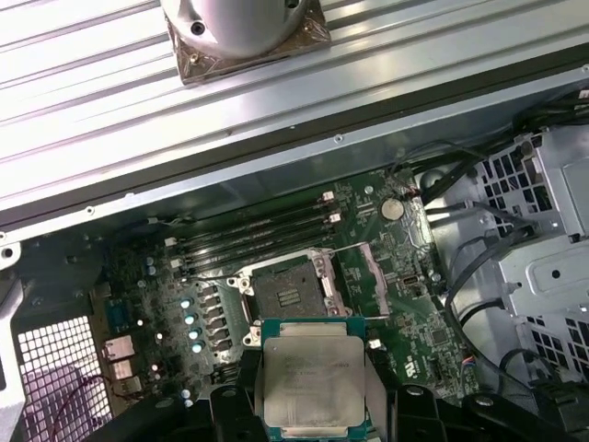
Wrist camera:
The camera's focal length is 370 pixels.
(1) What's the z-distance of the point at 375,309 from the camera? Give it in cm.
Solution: 33.2
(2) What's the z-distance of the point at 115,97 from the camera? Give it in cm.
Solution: 38.0
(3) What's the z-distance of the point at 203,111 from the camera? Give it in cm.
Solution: 37.6
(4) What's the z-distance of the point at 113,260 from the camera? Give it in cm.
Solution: 34.1
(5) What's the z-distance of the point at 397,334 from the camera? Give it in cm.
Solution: 33.0
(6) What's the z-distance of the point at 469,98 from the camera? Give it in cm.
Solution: 19.3
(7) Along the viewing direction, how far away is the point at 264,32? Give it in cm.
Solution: 34.1
